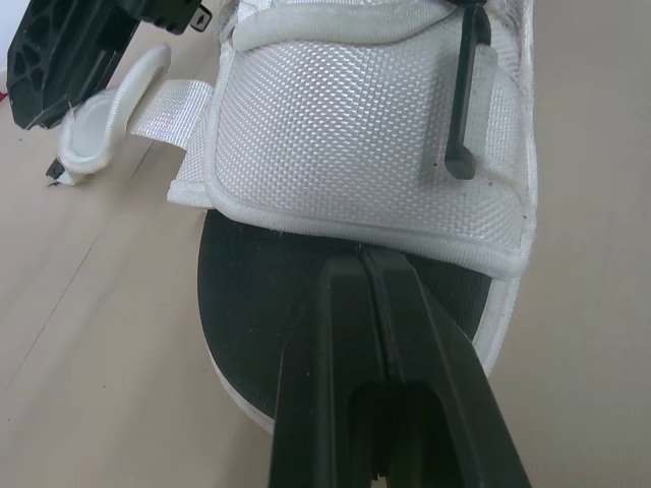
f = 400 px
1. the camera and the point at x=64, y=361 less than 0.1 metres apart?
No
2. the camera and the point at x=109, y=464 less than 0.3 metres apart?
Yes
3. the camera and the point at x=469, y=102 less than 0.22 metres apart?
Yes
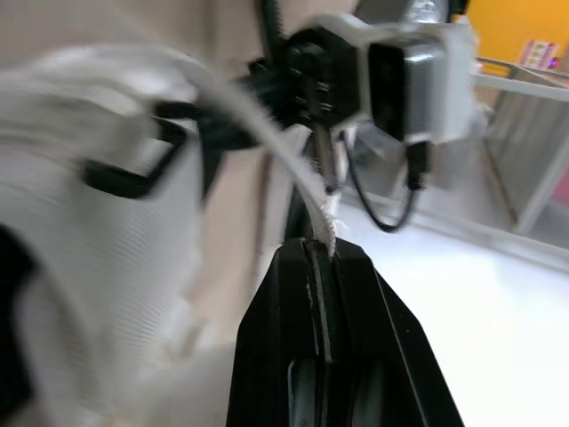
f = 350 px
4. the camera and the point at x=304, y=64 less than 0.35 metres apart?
Yes
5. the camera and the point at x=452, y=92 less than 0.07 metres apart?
No
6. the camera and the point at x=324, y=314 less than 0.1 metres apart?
Yes
